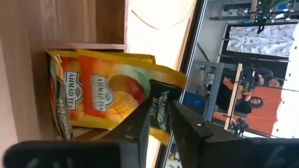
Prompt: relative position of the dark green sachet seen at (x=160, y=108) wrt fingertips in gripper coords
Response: The fingertips need to go 0.3 centimetres left, 0.4 centimetres up and 0.6 centimetres back.

